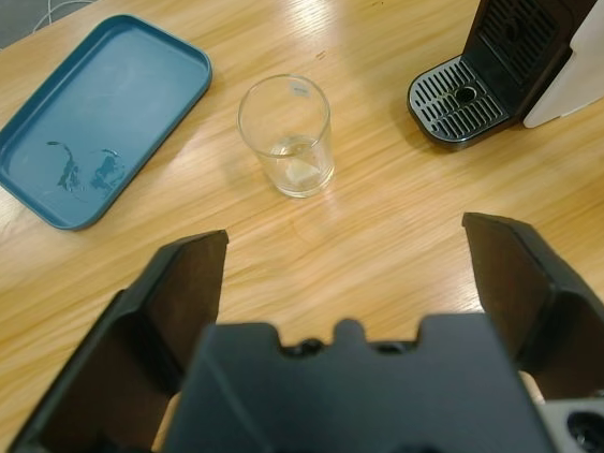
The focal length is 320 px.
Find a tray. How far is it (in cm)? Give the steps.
Location: (57, 159)
Edges: (25, 205), (168, 33)
Size in pixels = √((168 − 25)² + (205 − 33)²) = 224 px
Actual size ≈ 24.3 cm
Distance = focal length × actual size ÷ size in pixels = 320 × 24.3 ÷ 224 = 34.7 cm
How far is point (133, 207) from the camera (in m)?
0.324
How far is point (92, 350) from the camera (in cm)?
6.2
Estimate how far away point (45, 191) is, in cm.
33.2
